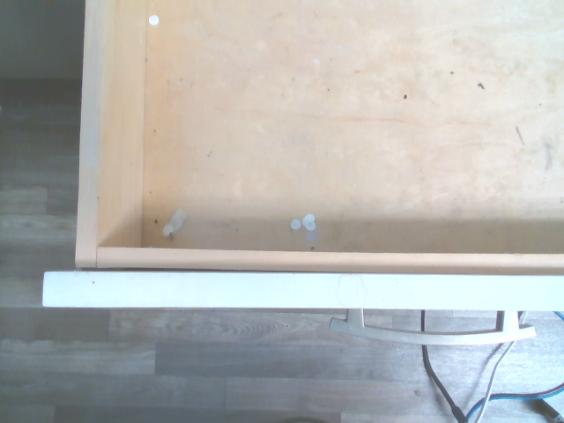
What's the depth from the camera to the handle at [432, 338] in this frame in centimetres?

35.8

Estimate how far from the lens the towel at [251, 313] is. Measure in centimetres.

Not in the image

